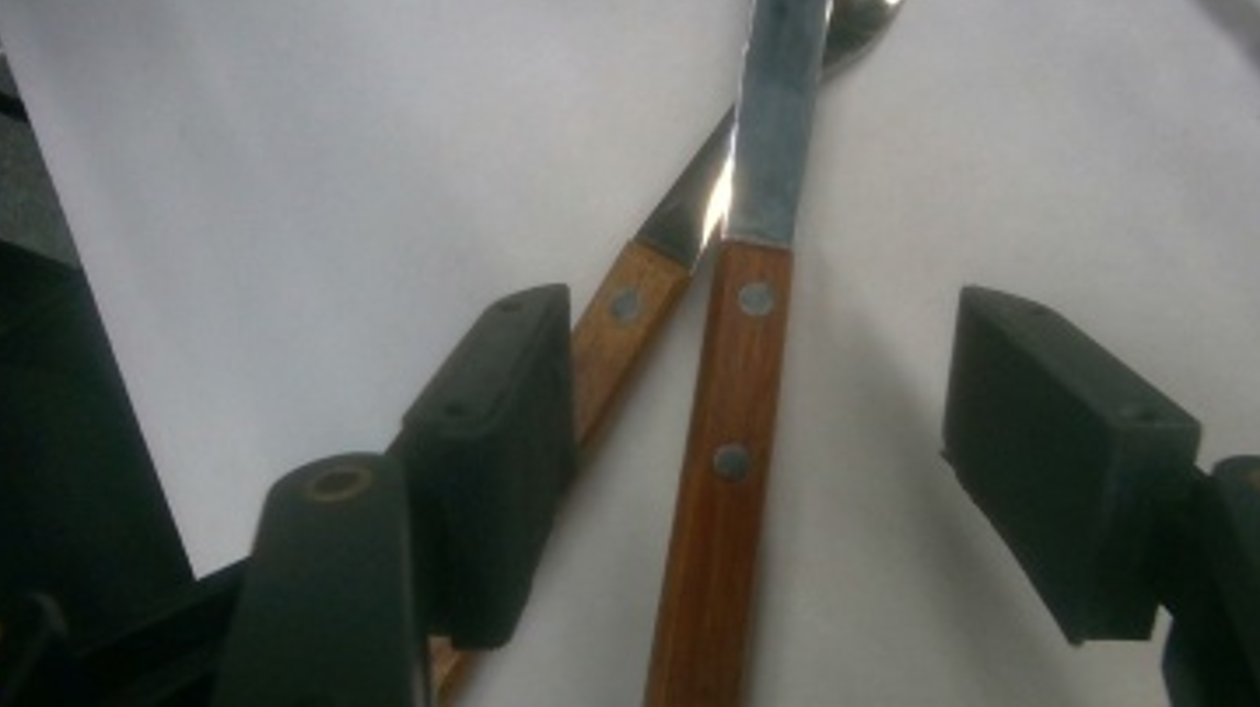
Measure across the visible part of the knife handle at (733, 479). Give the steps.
Actual size ~ 1.3 cm
Opposite edges: (684, 472), (763, 484)
Size in pixels = sqrt((763 - 684)**2 + (484 - 472)**2) = 80 px
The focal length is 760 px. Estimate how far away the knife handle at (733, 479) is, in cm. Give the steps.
Depth = focal length * actual size / size in pixels = 760 * 1.3 / 80 = 12.3 cm
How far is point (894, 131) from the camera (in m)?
0.141
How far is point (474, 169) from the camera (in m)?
0.156
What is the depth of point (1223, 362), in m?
0.124
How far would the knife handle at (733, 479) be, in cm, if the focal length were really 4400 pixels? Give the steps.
Depth = focal length * actual size / size in pixels = 4400 * 1.3 / 80 = 71.5 cm
